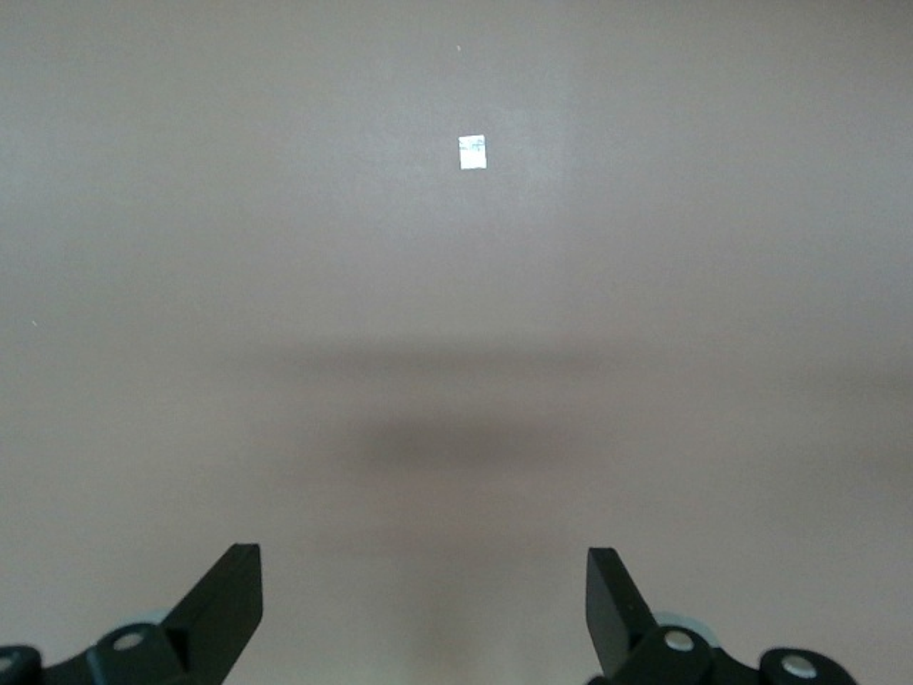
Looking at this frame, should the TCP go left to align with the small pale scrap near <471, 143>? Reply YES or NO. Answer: NO
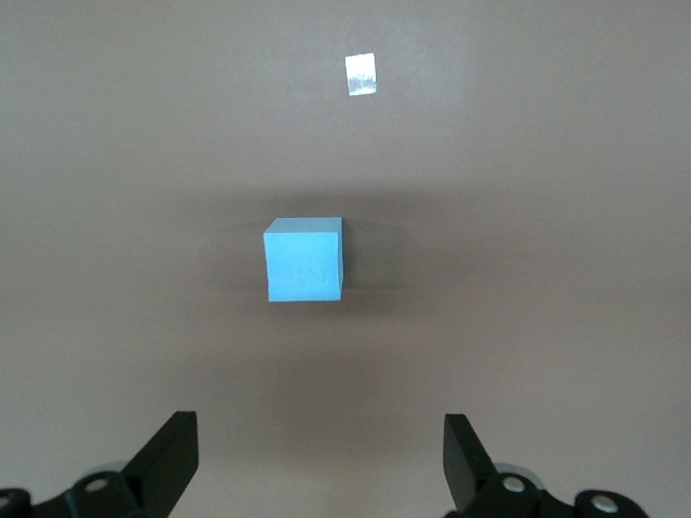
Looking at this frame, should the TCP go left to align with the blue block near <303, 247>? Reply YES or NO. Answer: YES
